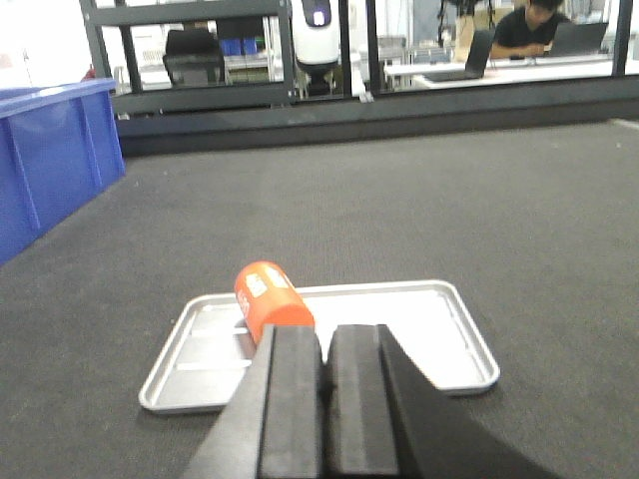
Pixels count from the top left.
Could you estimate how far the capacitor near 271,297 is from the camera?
About 14.3 in.

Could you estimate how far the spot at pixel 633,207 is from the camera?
About 22.8 in.

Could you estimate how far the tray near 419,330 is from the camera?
About 14.9 in.

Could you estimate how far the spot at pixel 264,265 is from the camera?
About 16.3 in.

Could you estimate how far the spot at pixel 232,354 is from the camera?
About 13.9 in.

